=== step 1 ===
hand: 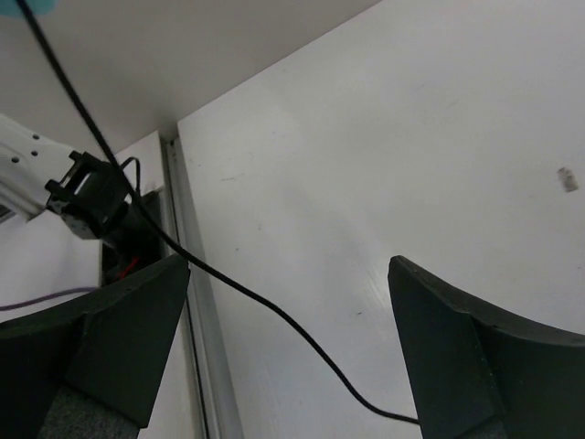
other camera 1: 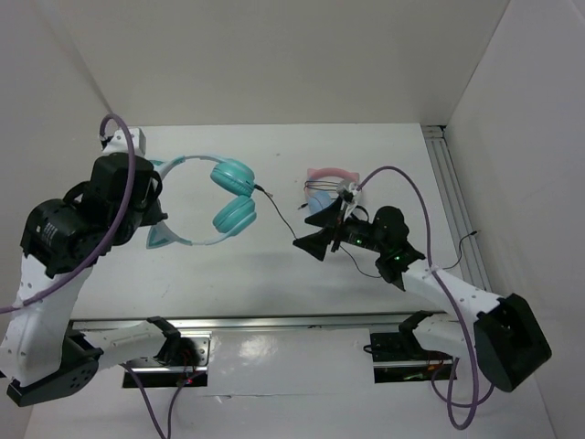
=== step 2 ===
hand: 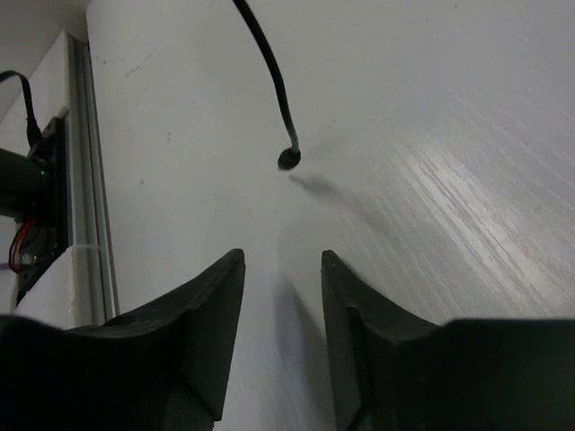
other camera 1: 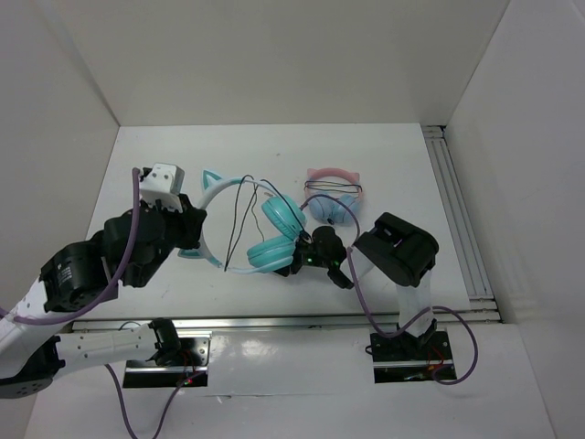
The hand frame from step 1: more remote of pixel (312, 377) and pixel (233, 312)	Pixel (233, 312).
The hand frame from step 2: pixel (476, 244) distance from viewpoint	4.8 in.
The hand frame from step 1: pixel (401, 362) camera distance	12.0 in.
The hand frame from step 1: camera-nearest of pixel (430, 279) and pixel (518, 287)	Pixel (430, 279).
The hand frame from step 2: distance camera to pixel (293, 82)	7.9 in.
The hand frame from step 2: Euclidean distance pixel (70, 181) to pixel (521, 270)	14.8 in.
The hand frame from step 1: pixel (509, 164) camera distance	15.0 in.
